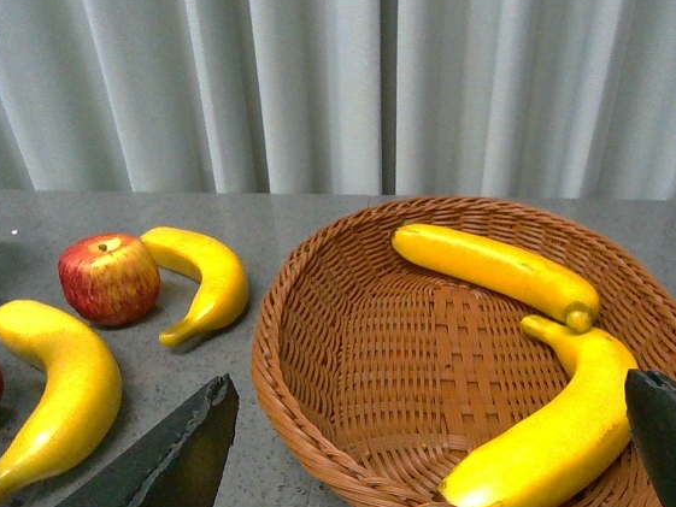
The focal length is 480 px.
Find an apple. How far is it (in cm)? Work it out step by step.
Pixel: (107, 271)
Edge pixels: (98, 235), (122, 325)
Apparent span = sqrt((122 - 98)^2 + (325 - 235)^2) = 93 px
Physical span: about 7.4 cm
Distance = focal length * physical span / apparent span = 480 * 7.4 / 93 = 38.2 cm
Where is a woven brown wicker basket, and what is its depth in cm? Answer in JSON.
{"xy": [392, 365], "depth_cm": 32.5}
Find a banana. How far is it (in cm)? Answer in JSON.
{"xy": [76, 412], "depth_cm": 26.3}
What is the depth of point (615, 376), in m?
0.266
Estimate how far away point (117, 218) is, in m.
0.575
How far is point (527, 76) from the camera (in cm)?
58.1
